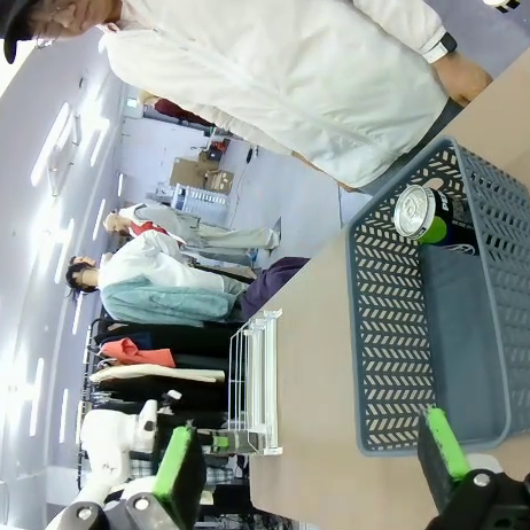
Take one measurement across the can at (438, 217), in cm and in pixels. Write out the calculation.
Actual size ≈ 6.0 cm
Edges: (433, 245), (444, 194)
Apparent size = sqrt((444 - 433)^2 + (245 - 194)^2) = 52 px
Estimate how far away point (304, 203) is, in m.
3.497
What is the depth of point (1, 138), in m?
2.736
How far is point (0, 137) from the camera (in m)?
2.711
